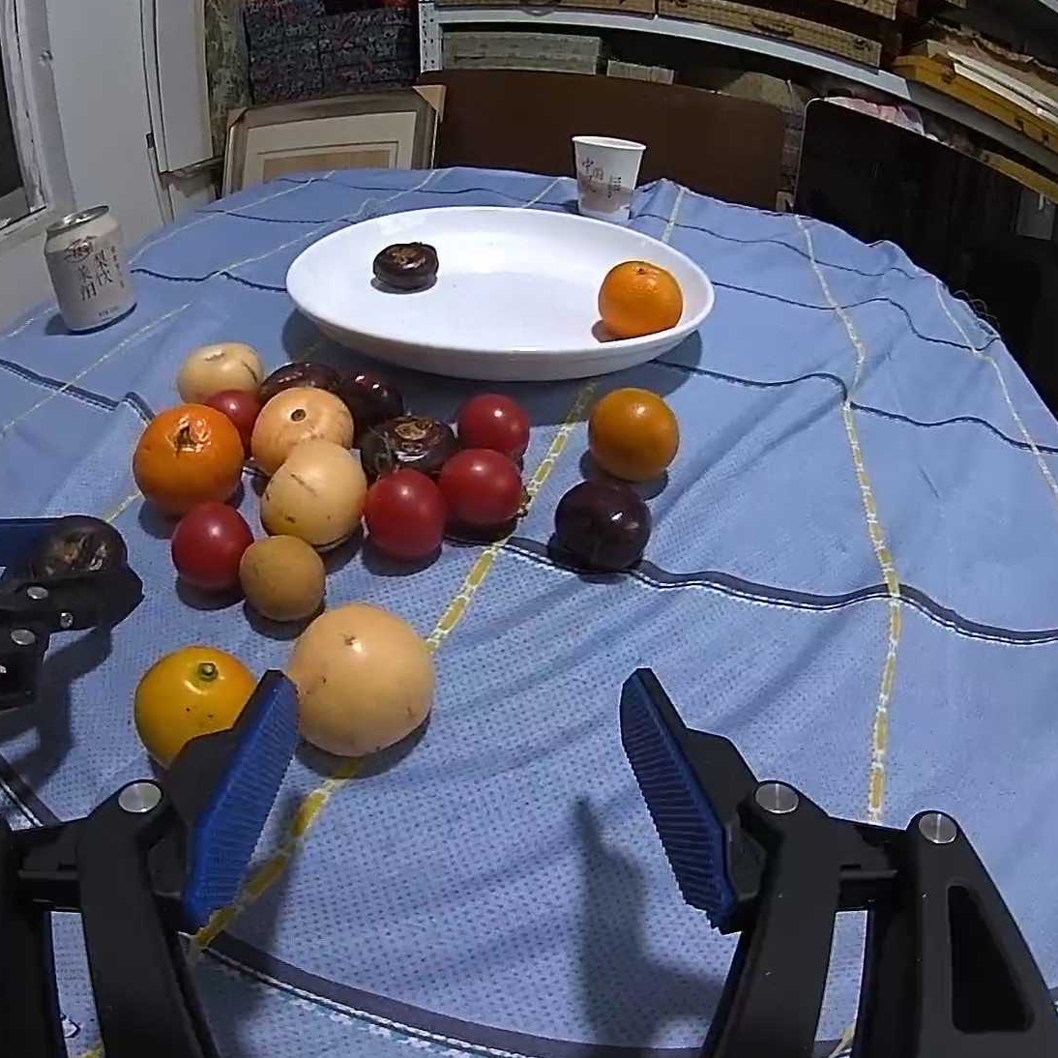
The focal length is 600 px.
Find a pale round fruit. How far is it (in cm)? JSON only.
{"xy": [362, 679], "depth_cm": 13.8}
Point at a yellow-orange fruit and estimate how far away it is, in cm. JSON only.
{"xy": [194, 704], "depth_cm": 13.2}
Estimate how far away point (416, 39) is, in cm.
116.8
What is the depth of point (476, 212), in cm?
41.9
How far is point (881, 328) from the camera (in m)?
0.34
